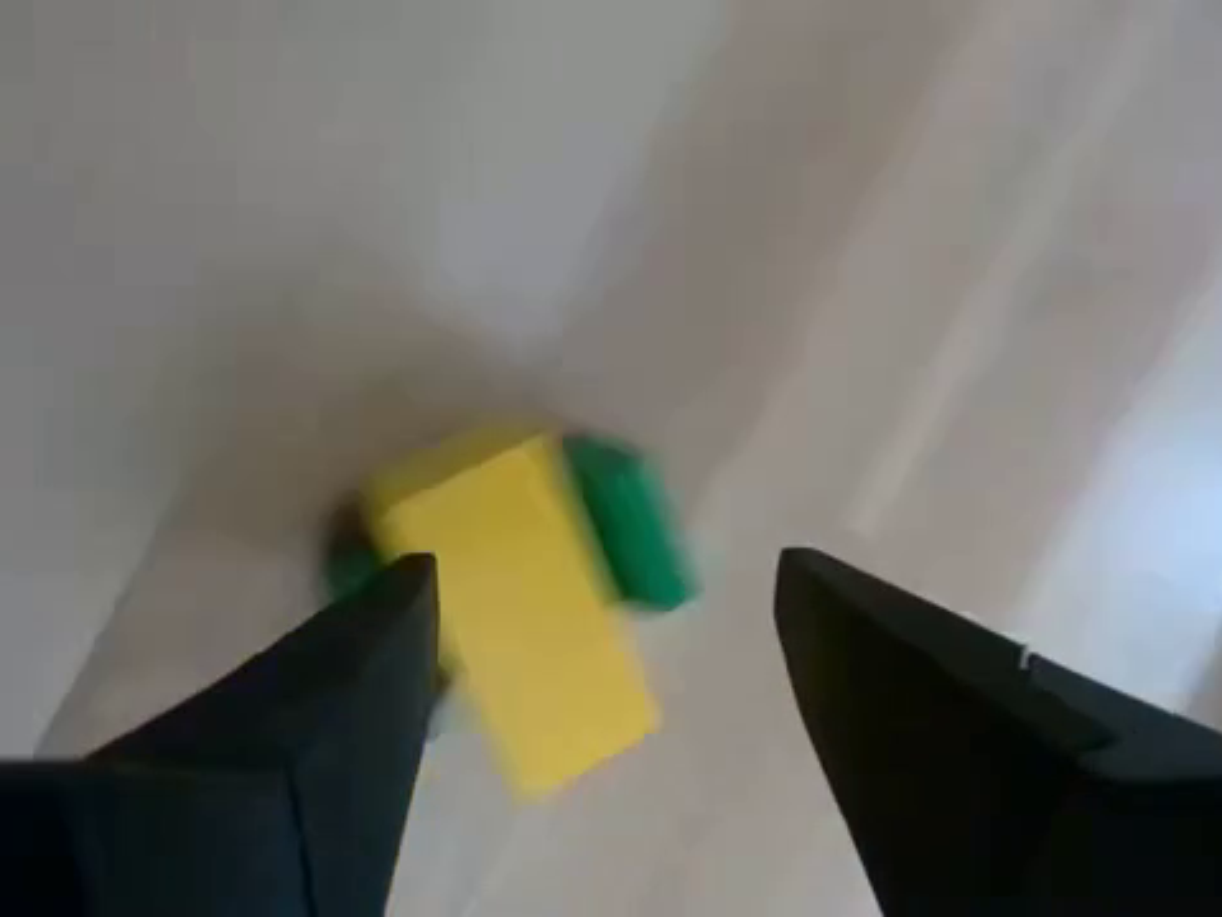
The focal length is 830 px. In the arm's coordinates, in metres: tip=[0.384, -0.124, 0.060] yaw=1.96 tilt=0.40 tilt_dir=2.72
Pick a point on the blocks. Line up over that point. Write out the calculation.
Blocks: pixel (520, 599)
Spot straight below the gripper: (525, 557)
Offset right in the image ~ 0.000 m
Offset up in the image ~ -0.008 m
Image right, in the arm's axes = (cos(yaw), sin(yaw)) = (cos(1.96), sin(1.96)) = (-0.379, 0.925)
Image up, in the arm's axes = (-sin(yaw), cos(yaw)) = (-0.925, -0.379)
Move = offset right * image right + offset up * image up = 0.000 * (-0.379, 0.925) + (-0.008) * (-0.925, -0.379) = (0.007, 0.003) m
Target = tip + move = (0.384, -0.124) + (0.007, 0.003) = (0.391, -0.121) m
Distance to move = sqrt(0.007**2 + 0.003**2) = 0.008 m
Lined up already (within 0.02 m)? 0.008 < 0.02, so yes
